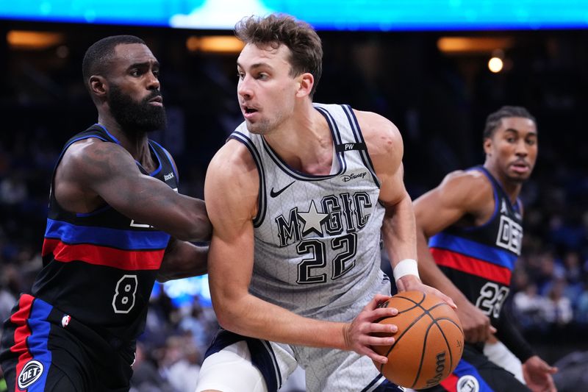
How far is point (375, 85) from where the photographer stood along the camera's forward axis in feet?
67.1

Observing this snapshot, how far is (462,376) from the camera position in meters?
4.52

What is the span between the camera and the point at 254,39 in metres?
3.65

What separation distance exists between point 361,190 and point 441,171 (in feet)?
49.5

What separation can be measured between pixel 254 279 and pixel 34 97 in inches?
652

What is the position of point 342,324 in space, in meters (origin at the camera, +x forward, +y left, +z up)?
(3.56, -0.21, -0.56)

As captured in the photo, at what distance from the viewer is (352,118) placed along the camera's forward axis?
3908 millimetres

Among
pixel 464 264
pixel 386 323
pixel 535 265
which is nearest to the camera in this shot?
pixel 386 323

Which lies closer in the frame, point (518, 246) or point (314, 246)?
point (314, 246)

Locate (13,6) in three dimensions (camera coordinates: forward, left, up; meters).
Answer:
(14.18, 4.86, 3.27)

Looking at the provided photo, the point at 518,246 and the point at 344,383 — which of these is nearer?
the point at 344,383

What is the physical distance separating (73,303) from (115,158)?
702 millimetres

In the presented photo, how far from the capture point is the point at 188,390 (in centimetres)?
946

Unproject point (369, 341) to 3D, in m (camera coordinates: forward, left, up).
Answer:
(3.35, -0.31, -0.60)

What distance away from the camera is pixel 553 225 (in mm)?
16328

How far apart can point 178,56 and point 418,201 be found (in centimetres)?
1574

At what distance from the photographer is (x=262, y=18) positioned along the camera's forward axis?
12.2 feet

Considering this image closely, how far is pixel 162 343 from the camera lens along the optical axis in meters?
10.6

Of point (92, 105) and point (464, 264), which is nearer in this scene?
point (464, 264)

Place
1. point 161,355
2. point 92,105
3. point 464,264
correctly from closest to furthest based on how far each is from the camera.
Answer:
point 464,264, point 161,355, point 92,105

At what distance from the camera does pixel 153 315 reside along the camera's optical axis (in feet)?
37.7

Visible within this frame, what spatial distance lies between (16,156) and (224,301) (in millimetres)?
14090

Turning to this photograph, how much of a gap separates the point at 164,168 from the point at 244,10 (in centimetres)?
1164
